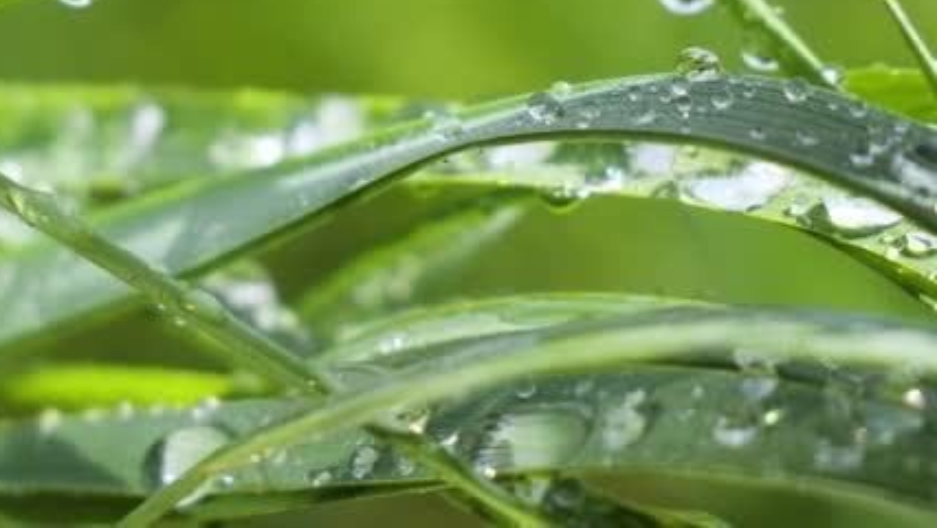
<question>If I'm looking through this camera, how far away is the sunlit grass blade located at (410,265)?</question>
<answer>Approximately 14.8 cm.</answer>
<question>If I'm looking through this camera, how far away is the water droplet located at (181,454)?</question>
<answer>Approximately 12.4 cm.</answer>
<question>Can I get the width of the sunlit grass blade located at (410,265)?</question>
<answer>Approximately 0.4 cm.</answer>
